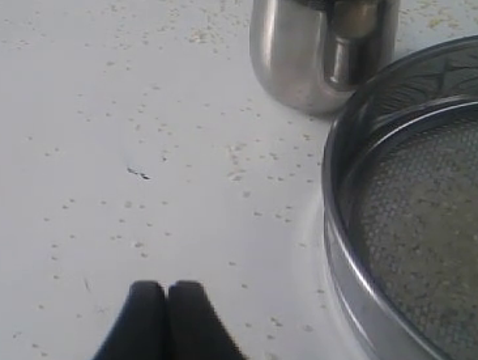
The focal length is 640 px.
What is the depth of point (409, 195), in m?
0.295
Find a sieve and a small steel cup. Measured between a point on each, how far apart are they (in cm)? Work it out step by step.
Sieve: pixel (449, 153), depth ≈ 31.2 cm
Small steel cup: pixel (324, 16), depth ≈ 29.3 cm
Difference in the image plane ≈ 9.0 cm
Depth difference = 31.2 - 29.3 = 1.9 cm
Total distance = √(difference in the image plane² + depth difference²) = √(9.0² + 1.9²) = 9.2 cm
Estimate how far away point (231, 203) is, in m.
0.302
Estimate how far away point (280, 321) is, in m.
0.255
